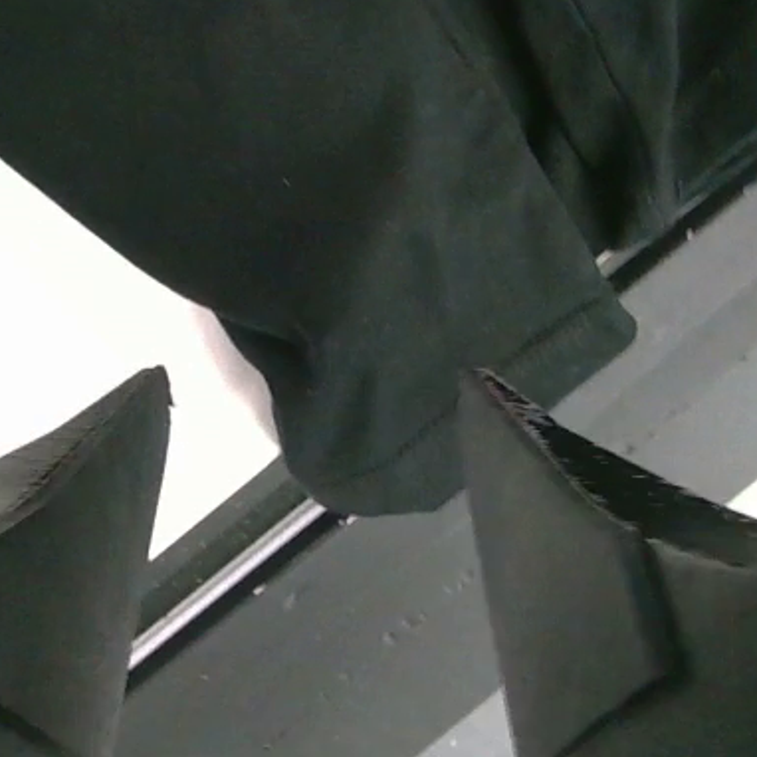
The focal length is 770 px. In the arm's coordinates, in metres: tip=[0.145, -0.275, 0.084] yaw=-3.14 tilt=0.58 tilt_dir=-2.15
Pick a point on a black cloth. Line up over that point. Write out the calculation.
Black cloth: pixel (361, 66)
Where the gripper would land: (250, 303)
Error right in the image ≈ 0.029 m
Error up in the image ≈ 0.055 m
Image right, in the arm's axes = (cos(yaw), sin(yaw)) = (cos(-3.14), sin(-3.14)) = (-1.000, -0.002)
Image up, in the arm's axes = (-sin(yaw), cos(yaw)) = (0.002, -1.000)
Move = error right · image right + error up · image up = 0.029 · (-1.000, -0.002) + 0.055 · (0.002, -1.000) = (-0.029, -0.055) m
Target = tip + move = (0.145, -0.275) + (-0.029, -0.055) = (0.116, -0.330) m
Distance to move = √((-0.029)² + (-0.055)²) = 0.062 m
Lined up before the move (within 0.02 m)? 0.062 ≥ 0.02, so no
